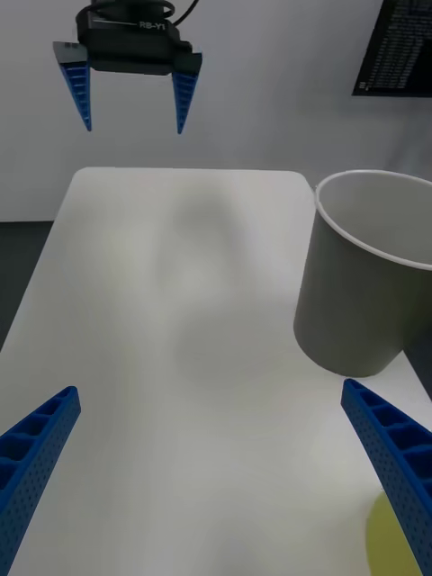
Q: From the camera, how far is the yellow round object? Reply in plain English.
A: Roughly 0.355 m.
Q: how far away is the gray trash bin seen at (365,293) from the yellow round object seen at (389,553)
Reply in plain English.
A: Somewhere around 0.265 m.
